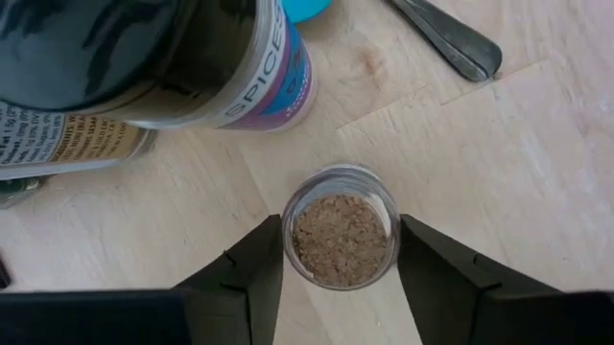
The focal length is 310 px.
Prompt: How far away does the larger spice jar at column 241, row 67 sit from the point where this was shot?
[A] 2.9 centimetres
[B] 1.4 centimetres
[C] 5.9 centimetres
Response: [C]

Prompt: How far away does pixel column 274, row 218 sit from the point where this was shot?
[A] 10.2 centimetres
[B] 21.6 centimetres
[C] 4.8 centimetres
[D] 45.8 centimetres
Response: [A]

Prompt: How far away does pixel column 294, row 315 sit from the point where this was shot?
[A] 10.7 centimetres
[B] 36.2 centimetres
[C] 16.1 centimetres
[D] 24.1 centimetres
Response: [C]

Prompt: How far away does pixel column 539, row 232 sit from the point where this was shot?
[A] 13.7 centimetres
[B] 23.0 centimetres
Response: [A]

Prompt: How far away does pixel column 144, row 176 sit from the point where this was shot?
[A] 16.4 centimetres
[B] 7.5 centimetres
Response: [A]

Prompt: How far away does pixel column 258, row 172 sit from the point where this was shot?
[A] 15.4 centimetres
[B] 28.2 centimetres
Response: [A]

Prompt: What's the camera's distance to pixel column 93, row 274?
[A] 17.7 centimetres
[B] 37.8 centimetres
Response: [A]

